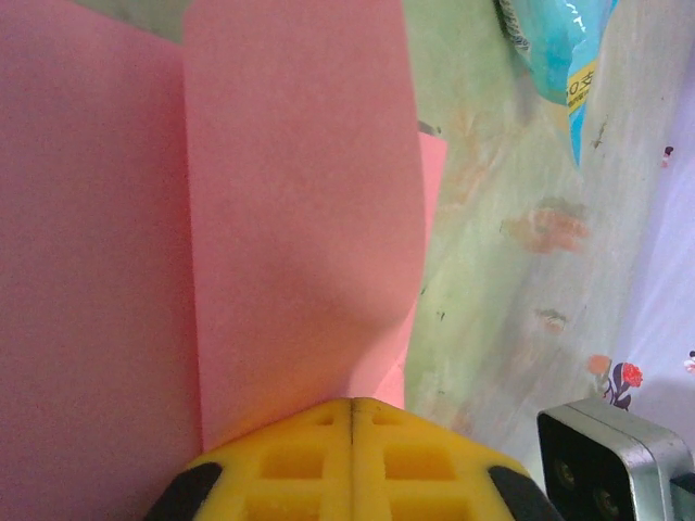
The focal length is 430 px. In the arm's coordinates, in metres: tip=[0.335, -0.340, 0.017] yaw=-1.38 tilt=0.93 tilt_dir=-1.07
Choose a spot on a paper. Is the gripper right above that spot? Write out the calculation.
Paper: pixel (307, 190)
Going straight down, the gripper lands at: (352, 393)
Error right in the picture ≈ -0.014 m
Error up in the picture ≈ 0.047 m
Picture right, in the arm's axes = (cos(yaw), sin(yaw)) = (cos(-1.38), sin(-1.38)) = (0.190, -0.982)
Picture up, in the arm's axes = (-sin(yaw), cos(yaw)) = (0.982, 0.190)
Move = error right × picture right + error up × picture up = -0.014 × (0.190, -0.982) + 0.047 × (0.982, 0.190) = (0.043, 0.023) m
New position = tip + move = (0.335, -0.340) + (0.043, 0.023) = (0.378, -0.317) m
Distance to move = √(0.043² + 0.023²) = 0.049 m
Lined up (within 0.02 m)? 0.049 ≥ 0.02, so no
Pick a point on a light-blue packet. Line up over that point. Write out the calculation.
Light-blue packet: pixel (556, 35)
Going straight down, the gripper lands at: (352, 393)
Error right in the picture ≈ 0.059 m
Error up in the picture ≈ 0.081 m
Picture right, in the arm's axes = (cos(yaw), sin(yaw)) = (cos(-1.38), sin(-1.38)) = (0.190, -0.982)
Picture up, in the arm's axes = (-sin(yaw), cos(yaw)) = (0.982, 0.190)
Move = error right × picture right + error up × picture up = 0.059 × (0.190, -0.982) + 0.081 × (0.982, 0.190) = (0.091, -0.043) m
New position = tip + move = (0.335, -0.340) + (0.091, -0.043) = (0.426, -0.383) m
Distance to move = √(0.091² + (-0.043)²) = 0.101 m
Lined up to begin with (within 0.02 m)? 0.101 ≥ 0.02, so no
